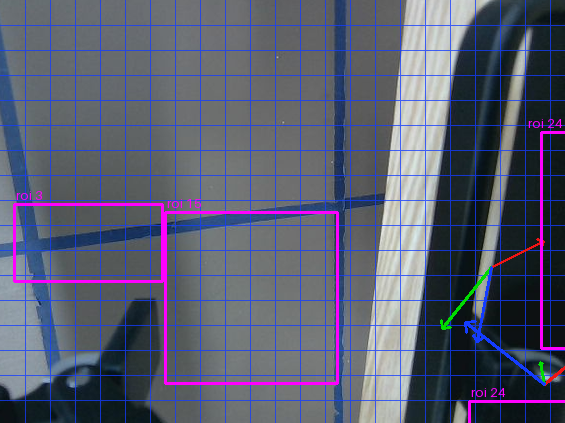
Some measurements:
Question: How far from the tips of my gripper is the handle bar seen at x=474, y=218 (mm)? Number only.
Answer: 73

